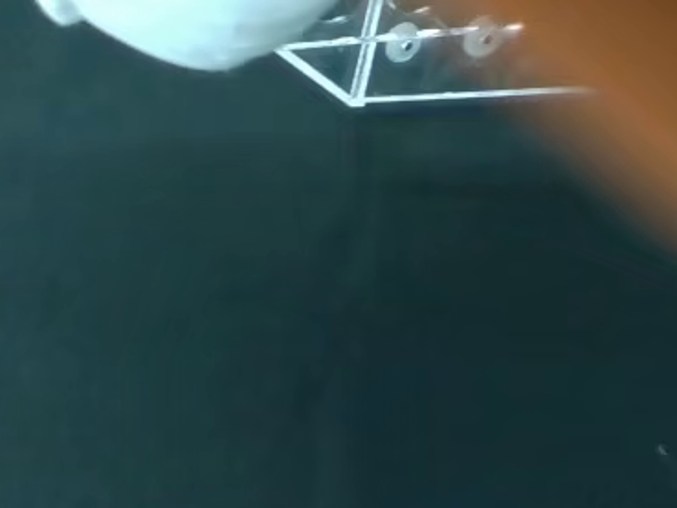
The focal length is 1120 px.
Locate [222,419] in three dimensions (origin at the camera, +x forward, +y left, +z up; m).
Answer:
(0.288, 0.030, -0.042)

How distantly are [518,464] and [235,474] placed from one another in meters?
0.08

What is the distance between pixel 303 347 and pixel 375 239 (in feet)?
0.11

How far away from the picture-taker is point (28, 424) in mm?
330

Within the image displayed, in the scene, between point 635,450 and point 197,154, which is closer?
point 635,450

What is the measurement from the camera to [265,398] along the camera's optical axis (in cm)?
28.3

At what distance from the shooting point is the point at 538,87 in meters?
0.27

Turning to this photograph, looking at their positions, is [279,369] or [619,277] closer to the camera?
[619,277]

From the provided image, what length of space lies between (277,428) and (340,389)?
2.0 centimetres

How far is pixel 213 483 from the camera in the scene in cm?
28.4

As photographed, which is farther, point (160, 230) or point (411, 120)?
point (160, 230)

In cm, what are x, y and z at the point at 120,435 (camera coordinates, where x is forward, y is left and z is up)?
(30.7, 5.9, -4.9)

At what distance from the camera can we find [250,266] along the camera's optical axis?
30.0cm

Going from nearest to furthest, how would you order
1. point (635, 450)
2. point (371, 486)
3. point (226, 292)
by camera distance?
1. point (635, 450)
2. point (371, 486)
3. point (226, 292)

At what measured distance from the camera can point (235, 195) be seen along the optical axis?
31.1cm

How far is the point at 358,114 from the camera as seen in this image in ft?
0.97

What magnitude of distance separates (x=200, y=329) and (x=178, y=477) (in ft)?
0.13

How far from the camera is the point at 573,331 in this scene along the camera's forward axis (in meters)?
0.24

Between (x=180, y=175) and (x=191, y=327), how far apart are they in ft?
0.16

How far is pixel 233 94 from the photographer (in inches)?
12.80

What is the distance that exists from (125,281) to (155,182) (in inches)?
1.22

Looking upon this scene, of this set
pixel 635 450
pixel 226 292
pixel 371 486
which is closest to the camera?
pixel 635 450

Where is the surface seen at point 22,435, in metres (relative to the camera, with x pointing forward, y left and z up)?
(0.329, 0.092, -0.053)
